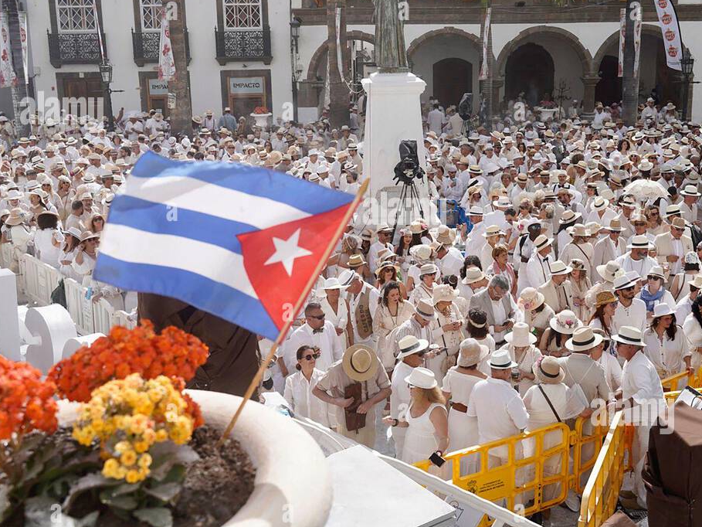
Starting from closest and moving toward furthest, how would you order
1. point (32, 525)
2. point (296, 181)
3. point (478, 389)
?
1. point (32, 525)
2. point (296, 181)
3. point (478, 389)

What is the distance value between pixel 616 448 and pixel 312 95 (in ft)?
85.7

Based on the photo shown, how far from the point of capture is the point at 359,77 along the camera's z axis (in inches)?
1275

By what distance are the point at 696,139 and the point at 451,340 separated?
47.1 ft

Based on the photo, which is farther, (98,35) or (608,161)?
(98,35)

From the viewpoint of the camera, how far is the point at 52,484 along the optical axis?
284 cm

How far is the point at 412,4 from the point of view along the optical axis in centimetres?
3164

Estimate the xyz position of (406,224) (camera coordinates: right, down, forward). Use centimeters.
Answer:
(82, -57, 1346)

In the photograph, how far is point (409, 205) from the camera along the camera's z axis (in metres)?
14.4

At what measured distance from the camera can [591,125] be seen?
28065mm

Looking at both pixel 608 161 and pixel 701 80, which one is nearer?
pixel 608 161

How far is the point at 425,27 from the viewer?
31748 millimetres

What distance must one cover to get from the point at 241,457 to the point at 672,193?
12.0 metres

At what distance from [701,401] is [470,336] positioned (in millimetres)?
2026

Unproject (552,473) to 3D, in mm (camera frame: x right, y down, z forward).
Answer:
(1644, 1711, 7456)

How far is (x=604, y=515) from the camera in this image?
7.08 metres

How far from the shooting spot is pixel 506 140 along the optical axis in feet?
66.8

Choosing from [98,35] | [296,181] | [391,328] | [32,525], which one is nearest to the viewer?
[32,525]

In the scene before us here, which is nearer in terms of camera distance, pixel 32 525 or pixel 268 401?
pixel 32 525

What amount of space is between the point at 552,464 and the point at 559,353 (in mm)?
1096

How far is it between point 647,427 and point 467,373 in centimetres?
160

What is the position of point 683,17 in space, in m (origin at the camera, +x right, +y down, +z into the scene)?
(11.98, -8.88, 32.47)

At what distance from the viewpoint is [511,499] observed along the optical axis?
710cm
